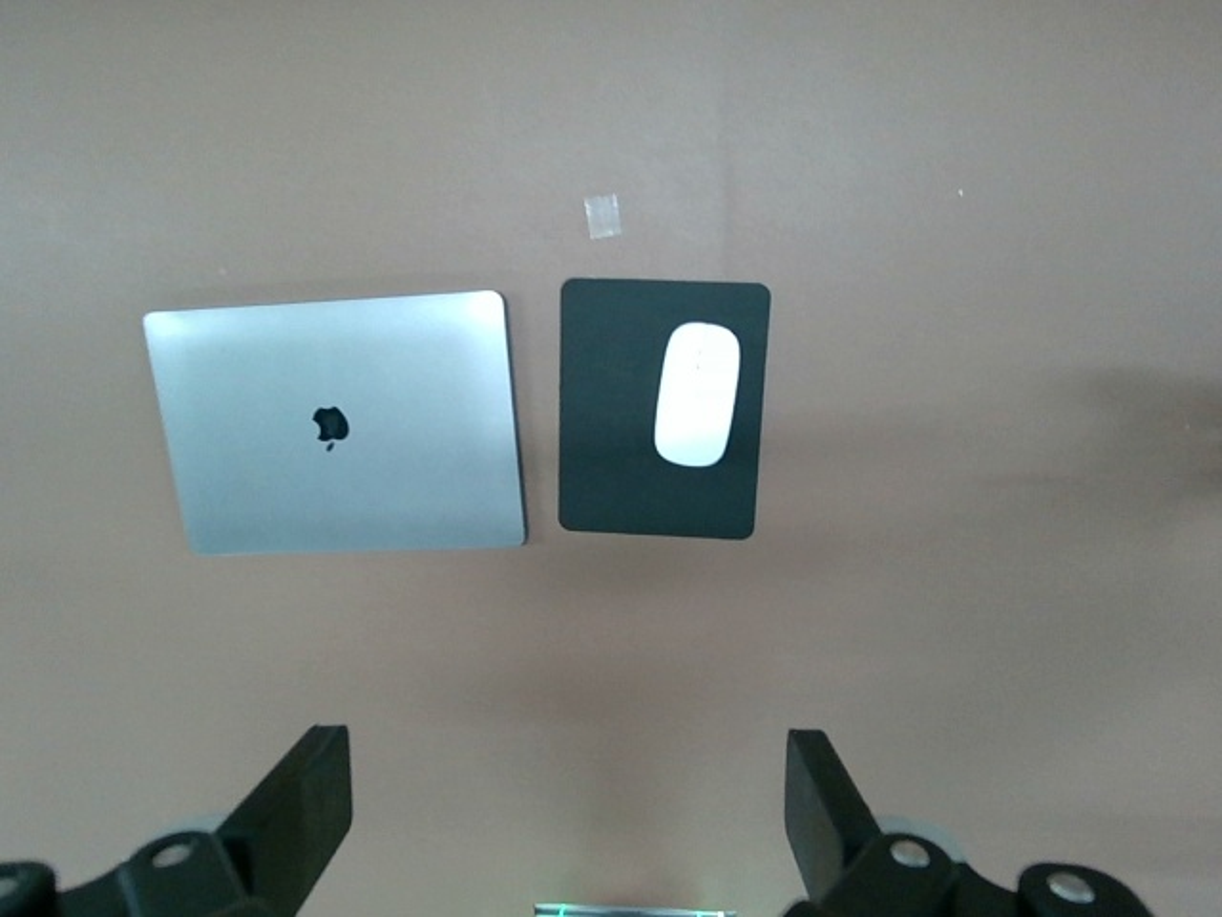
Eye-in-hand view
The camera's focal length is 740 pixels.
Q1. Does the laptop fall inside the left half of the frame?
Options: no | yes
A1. yes

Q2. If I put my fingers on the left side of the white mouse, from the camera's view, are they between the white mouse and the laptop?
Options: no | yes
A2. yes

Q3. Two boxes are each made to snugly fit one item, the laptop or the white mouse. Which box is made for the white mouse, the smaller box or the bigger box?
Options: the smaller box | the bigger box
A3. the smaller box

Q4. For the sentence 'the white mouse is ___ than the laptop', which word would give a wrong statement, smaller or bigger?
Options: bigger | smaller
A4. bigger

